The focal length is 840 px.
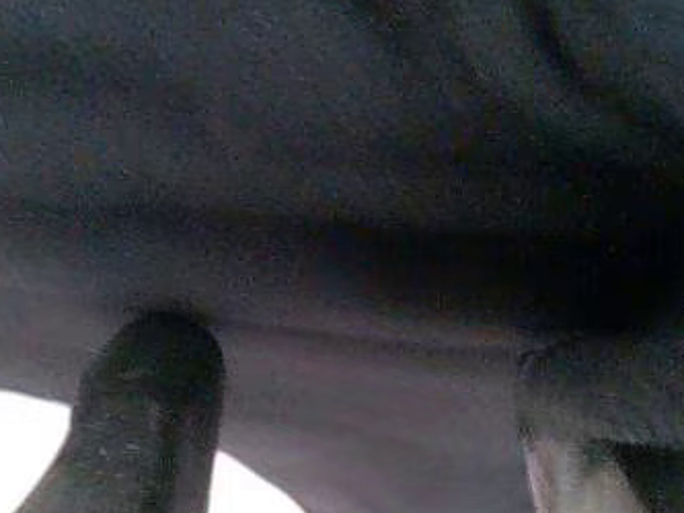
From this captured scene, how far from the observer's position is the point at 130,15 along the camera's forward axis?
0.219 feet

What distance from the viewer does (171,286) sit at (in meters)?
0.091

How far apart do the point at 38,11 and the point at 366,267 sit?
38mm

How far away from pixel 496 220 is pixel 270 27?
1.00 inches

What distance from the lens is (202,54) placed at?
0.223 ft

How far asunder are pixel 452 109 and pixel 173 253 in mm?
35

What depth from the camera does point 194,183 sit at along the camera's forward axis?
7.9 cm

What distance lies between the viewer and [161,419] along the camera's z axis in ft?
0.229

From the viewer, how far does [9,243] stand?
0.089 metres

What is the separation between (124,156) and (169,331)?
2.0cm

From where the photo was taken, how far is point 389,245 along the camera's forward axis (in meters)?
0.080

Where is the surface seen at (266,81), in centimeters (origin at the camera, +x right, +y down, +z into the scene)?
(-0.6, -1.4, 6.9)

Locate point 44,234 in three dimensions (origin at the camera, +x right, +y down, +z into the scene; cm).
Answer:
(-3.2, -0.2, 8.7)

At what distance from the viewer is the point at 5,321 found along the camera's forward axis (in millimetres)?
109

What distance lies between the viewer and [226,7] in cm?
6.5

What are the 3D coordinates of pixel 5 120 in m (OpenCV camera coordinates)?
(-0.031, -0.012, 0.075)

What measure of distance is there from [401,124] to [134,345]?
0.116 ft

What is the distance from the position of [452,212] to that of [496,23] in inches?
0.77
